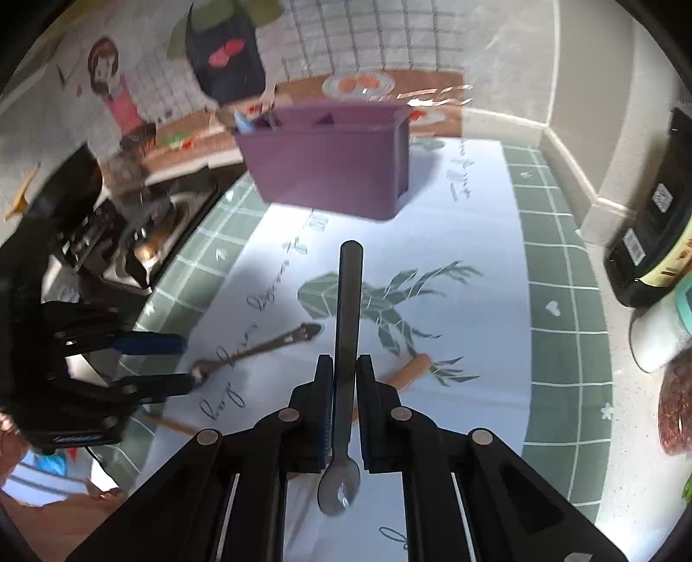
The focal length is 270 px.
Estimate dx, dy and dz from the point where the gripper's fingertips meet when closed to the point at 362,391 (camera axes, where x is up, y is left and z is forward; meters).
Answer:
(0.002, -0.005, -0.038)

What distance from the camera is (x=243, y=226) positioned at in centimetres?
30.6

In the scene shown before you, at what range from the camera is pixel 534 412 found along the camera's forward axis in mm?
144

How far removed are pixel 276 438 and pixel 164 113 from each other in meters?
0.705

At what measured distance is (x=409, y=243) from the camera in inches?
9.83

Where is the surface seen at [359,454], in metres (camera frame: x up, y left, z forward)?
(-0.107, -0.009, 0.155)

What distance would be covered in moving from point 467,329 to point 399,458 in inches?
5.97

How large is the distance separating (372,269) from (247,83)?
42.7 centimetres

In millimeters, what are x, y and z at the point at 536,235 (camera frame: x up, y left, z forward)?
(61, -200, 220)

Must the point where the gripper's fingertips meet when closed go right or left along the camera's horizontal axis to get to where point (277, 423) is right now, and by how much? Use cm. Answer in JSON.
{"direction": "left", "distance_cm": 2.2}

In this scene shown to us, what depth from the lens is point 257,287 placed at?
25.2 centimetres

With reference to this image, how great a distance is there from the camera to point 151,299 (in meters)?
0.246

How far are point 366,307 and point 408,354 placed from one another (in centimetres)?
5.3

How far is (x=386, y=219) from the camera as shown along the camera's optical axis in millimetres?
267

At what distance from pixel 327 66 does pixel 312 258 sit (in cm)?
32.8

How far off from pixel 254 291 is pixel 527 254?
271 mm

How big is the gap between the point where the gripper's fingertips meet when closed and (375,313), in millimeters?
92

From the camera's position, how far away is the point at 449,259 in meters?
0.231

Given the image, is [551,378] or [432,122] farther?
[432,122]

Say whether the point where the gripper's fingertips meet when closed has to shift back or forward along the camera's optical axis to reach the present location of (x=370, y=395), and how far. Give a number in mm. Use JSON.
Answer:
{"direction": "back", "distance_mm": 42}

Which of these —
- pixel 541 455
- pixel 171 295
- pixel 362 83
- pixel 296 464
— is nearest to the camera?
pixel 296 464

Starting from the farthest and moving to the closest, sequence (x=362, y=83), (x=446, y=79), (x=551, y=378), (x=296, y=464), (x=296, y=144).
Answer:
1. (x=362, y=83)
2. (x=446, y=79)
3. (x=296, y=144)
4. (x=551, y=378)
5. (x=296, y=464)

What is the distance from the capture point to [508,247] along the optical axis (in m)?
0.224

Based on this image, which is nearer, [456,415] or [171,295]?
[456,415]

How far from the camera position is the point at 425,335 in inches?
7.79

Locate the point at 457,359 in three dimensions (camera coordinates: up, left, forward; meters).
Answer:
(-0.049, -0.084, 0.182)

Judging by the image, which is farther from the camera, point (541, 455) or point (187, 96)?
point (187, 96)
